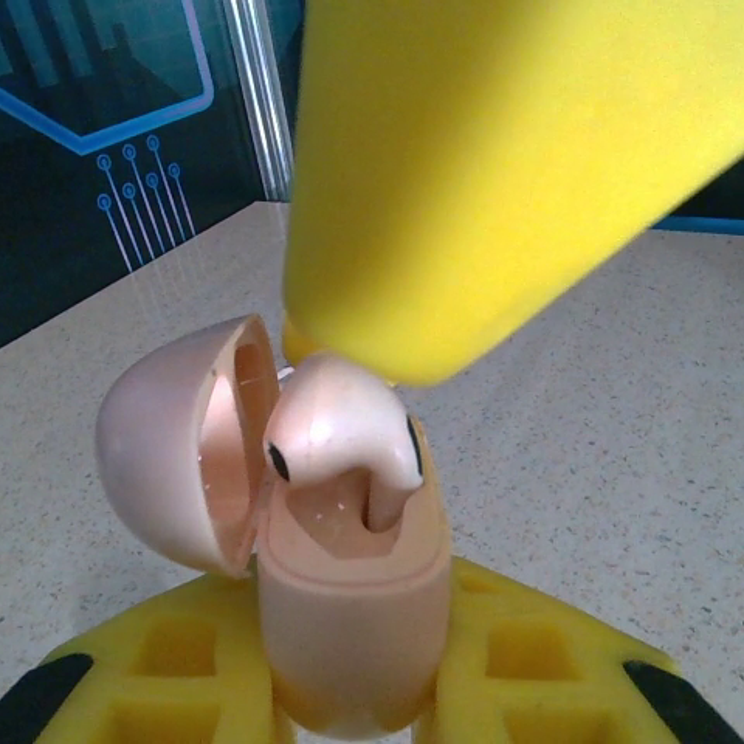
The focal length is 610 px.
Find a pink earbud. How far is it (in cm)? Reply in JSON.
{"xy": [338, 422], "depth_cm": 6.3}
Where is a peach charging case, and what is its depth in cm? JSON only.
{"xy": [352, 597], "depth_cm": 5.3}
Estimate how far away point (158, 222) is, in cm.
74.1
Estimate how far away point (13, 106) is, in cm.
57.5
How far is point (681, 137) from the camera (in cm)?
3.4
